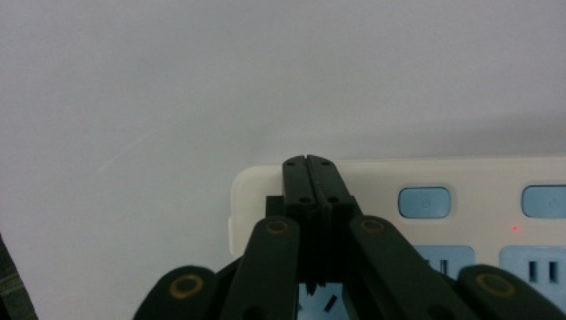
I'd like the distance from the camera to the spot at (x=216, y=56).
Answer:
0.145 m.
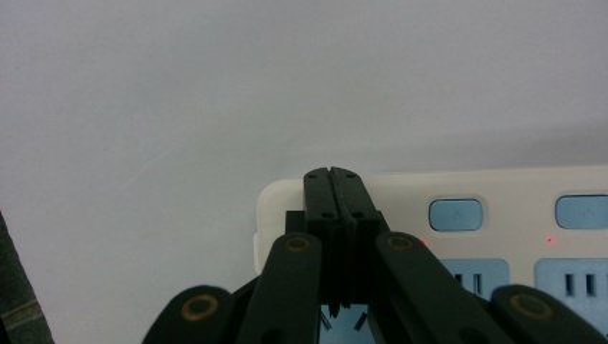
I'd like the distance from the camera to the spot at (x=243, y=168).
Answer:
0.154 m.
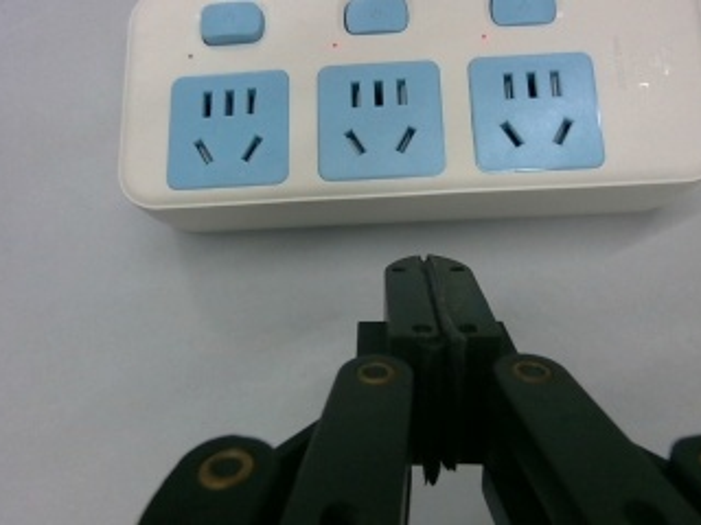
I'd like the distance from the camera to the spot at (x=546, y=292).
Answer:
0.145 m.
